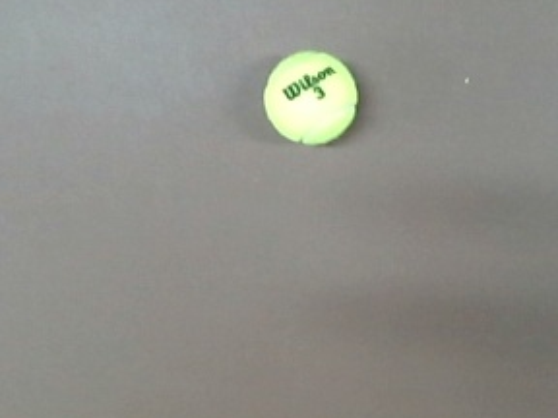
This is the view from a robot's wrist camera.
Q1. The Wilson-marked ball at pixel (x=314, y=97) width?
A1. 7.0 cm

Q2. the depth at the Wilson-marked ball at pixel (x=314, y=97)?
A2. 53.3 cm

